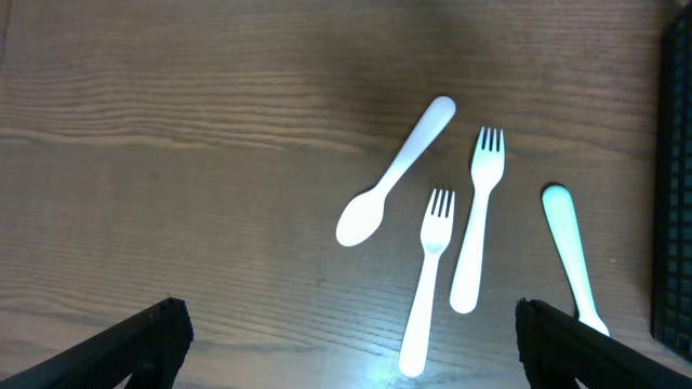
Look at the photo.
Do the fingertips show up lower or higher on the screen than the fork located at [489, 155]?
Lower.
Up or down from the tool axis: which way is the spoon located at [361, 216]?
Down.
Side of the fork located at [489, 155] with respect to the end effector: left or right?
Right.
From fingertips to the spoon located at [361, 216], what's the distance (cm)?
22.2 cm.
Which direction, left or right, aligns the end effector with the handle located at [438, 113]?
Right.
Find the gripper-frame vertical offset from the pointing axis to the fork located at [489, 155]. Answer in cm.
Down 2.9 cm.
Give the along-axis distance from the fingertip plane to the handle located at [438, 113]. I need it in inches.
9.6 in.
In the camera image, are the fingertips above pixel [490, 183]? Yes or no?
No.
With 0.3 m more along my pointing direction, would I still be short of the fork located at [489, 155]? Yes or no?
No.
